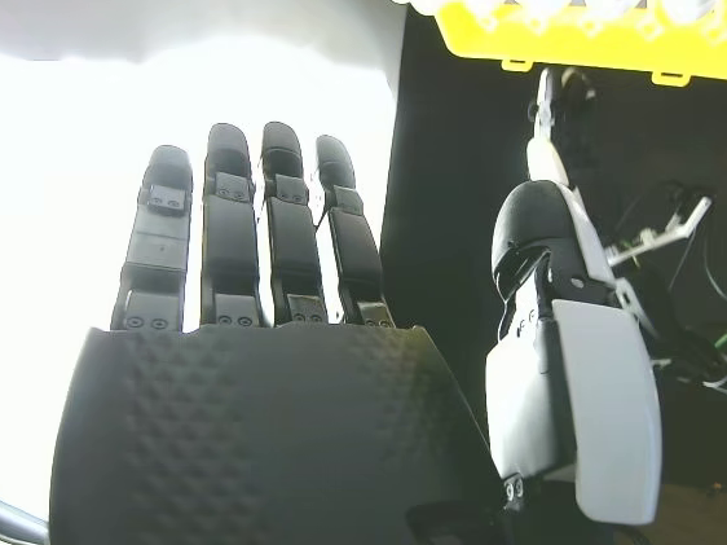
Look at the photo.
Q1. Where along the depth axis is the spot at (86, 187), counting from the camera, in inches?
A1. approx. 13.1in

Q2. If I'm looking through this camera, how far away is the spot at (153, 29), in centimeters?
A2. approx. 34.7cm

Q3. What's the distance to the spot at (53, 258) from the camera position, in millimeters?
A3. approx. 324mm

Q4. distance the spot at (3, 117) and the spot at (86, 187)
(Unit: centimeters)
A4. approx. 6.7cm

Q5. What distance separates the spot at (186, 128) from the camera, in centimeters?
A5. approx. 38.8cm

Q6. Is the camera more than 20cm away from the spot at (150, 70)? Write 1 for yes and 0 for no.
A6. 1

